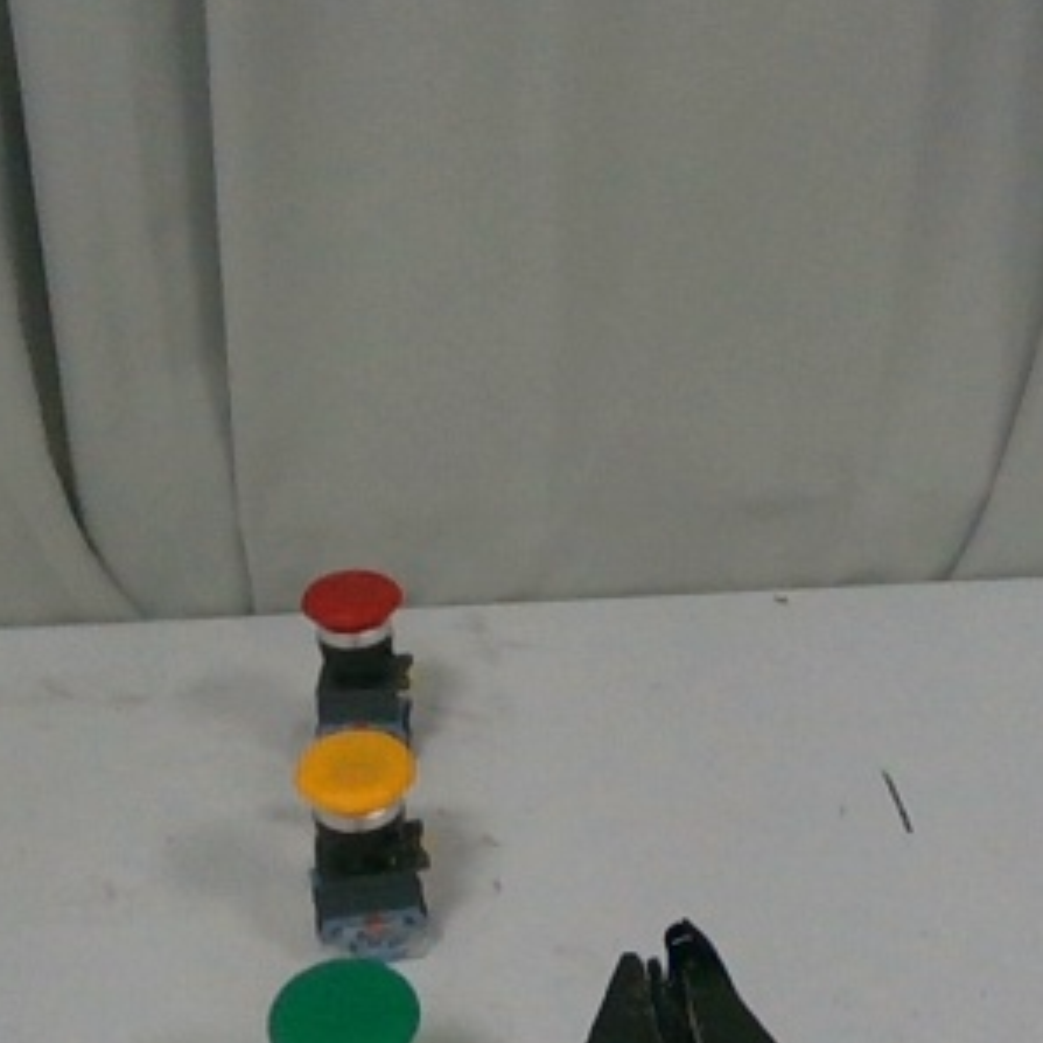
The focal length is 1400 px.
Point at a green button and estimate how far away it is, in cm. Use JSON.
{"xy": [341, 1020], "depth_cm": 34.3}
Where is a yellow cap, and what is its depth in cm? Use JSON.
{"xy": [358, 771], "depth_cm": 43.5}
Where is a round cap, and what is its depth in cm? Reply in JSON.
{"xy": [348, 600], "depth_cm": 52.5}
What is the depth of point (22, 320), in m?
0.562
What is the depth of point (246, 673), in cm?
62.4
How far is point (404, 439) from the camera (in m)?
0.601
